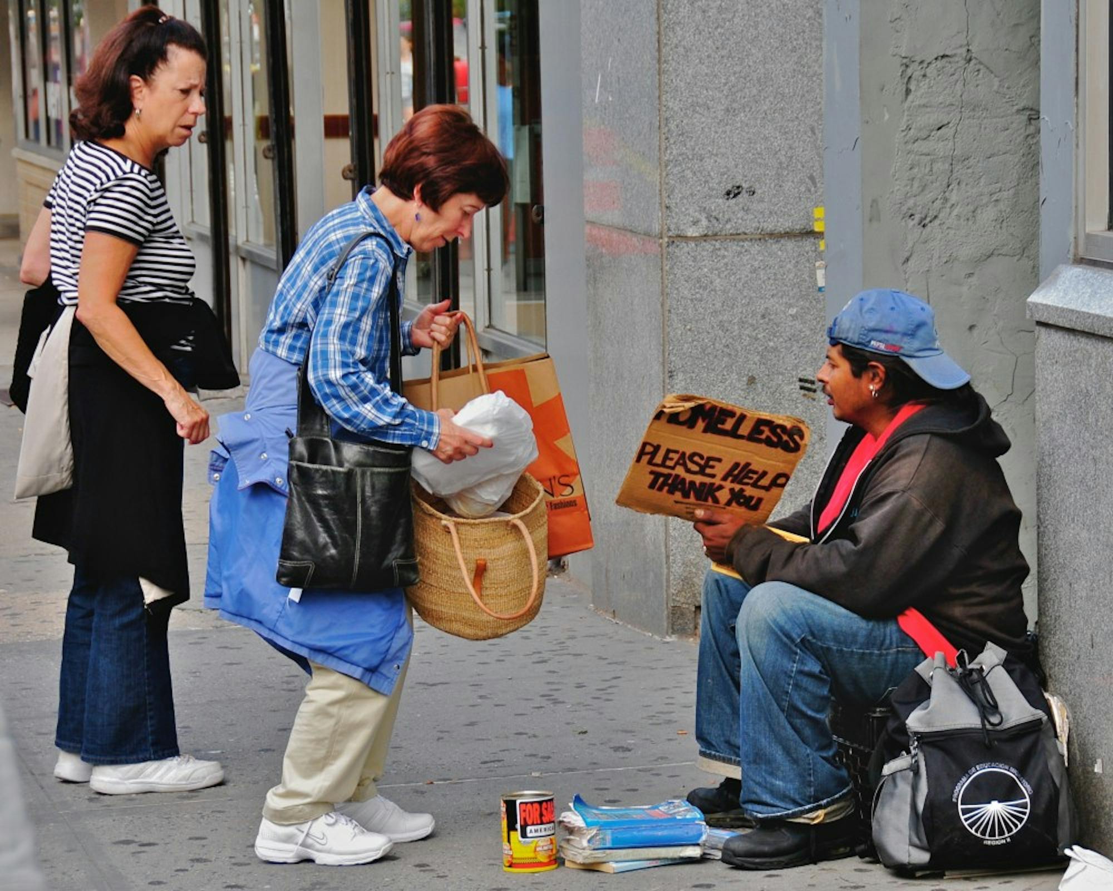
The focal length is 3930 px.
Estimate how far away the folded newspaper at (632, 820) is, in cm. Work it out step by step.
Edges: (558, 822), (707, 828)
Physical size ≈ 32.2 cm
Size in the image = √((707 − 558)² + (828 − 822)²) = 149 px
Distance = focal length × physical size ÷ size in the image = 3930 × 32.2 ÷ 149 = 849.3 cm
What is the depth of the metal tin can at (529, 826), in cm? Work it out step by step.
Edges: (529, 790), (529, 873)
Physical size ≈ 17.6 cm
Size in the image = 873 − 790 = 83 px
Distance = focal length × physical size ÷ size in the image = 3930 × 17.6 ÷ 83 = 833.3 cm
